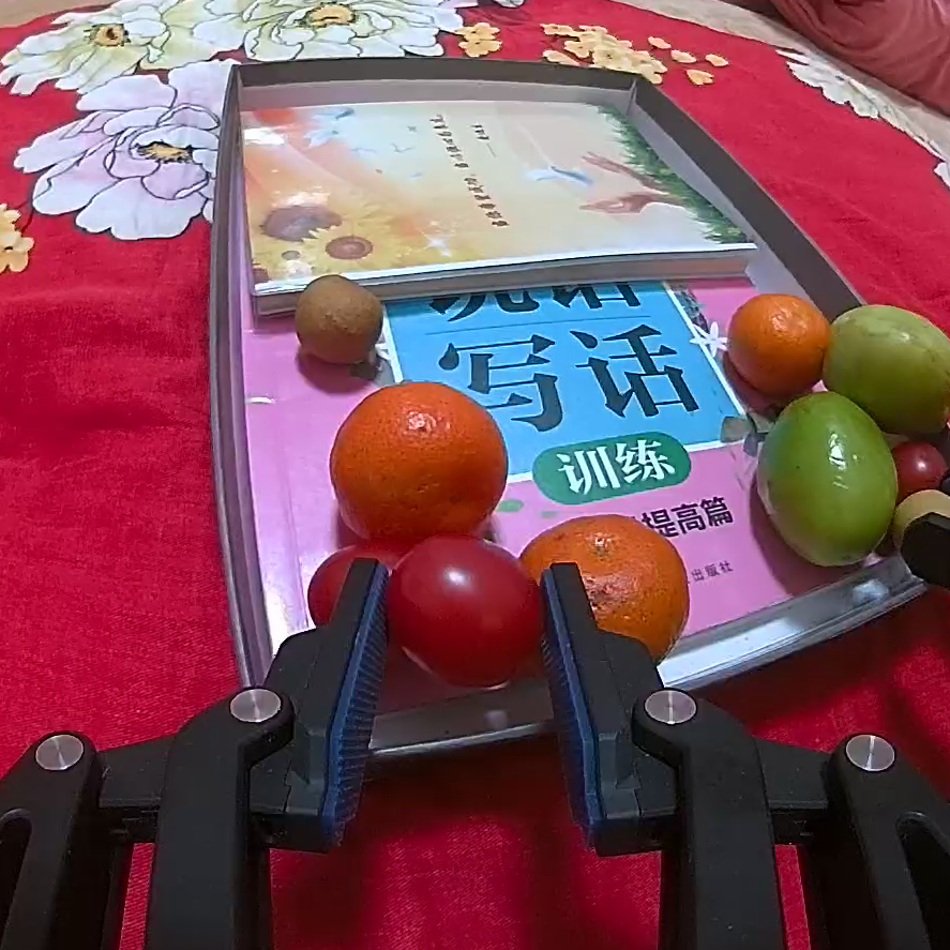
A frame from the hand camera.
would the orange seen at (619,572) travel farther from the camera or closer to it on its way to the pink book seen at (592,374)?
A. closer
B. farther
B. farther
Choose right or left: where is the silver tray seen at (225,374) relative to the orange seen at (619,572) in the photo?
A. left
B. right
A. left
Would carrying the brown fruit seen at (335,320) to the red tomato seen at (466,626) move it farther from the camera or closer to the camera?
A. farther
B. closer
B. closer
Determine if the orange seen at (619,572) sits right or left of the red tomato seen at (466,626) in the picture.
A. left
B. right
B. right
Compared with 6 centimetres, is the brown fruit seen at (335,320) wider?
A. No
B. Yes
A. No
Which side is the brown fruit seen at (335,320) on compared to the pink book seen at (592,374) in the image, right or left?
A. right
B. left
B. left
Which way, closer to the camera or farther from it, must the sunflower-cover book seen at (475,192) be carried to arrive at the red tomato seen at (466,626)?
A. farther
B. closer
B. closer
